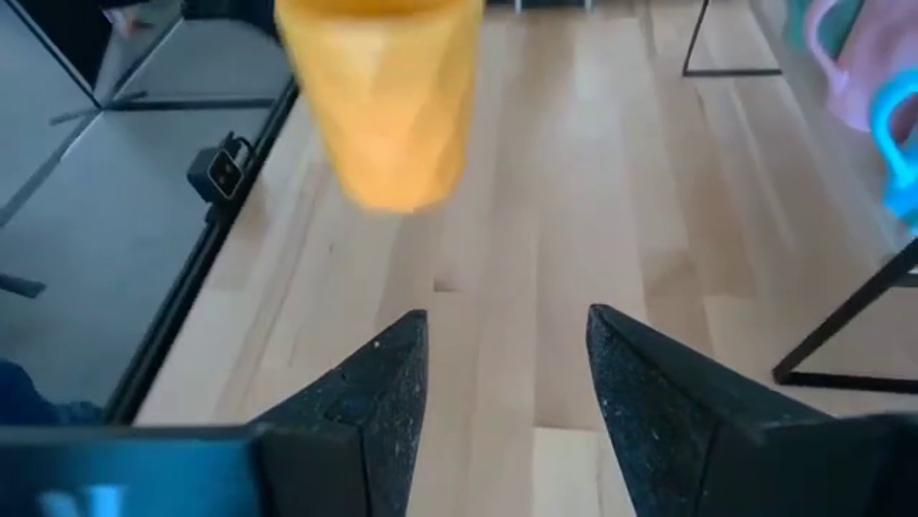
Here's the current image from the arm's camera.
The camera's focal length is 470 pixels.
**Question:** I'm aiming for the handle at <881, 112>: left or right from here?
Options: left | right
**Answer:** right

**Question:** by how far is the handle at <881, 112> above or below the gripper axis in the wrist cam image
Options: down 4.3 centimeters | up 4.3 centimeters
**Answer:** up 4.3 centimeters

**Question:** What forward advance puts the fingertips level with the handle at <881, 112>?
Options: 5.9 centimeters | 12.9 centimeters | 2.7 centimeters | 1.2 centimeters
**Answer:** 12.9 centimeters

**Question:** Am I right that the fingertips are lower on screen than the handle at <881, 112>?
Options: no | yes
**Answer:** yes

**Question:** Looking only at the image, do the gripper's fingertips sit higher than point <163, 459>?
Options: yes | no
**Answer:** yes

